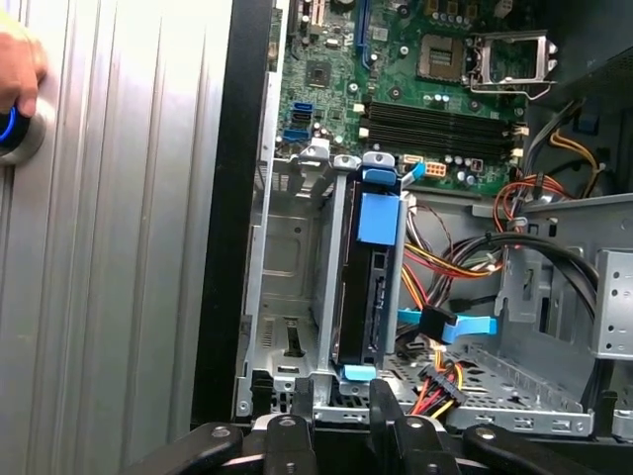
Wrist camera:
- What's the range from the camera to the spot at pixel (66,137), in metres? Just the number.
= 0.346
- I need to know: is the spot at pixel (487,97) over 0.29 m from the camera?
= Yes.
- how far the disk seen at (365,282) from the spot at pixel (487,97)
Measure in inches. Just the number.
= 10.0
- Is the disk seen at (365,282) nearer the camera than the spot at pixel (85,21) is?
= Yes.
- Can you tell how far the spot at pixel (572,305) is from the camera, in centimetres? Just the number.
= 34.3
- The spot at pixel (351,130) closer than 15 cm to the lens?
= No.
